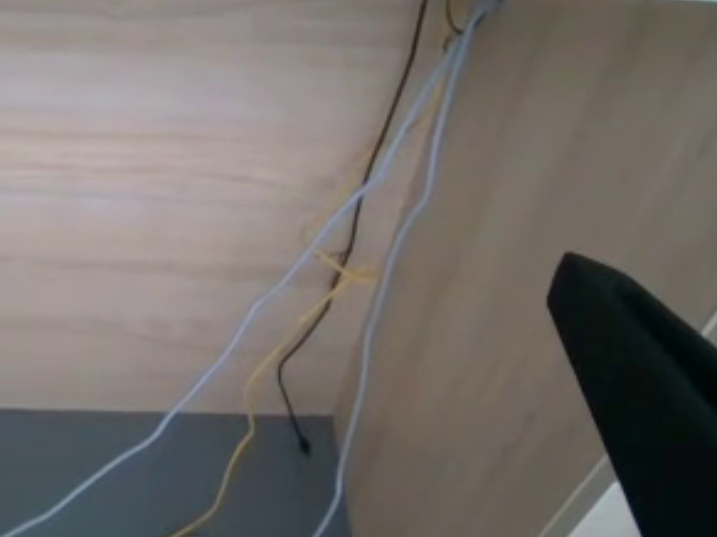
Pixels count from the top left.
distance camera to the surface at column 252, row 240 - 107.5 centimeters
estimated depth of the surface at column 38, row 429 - 120.0 centimeters
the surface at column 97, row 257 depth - 104.3 centimeters
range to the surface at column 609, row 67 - 66.7 centimeters
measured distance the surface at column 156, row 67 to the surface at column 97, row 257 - 28.7 centimeters
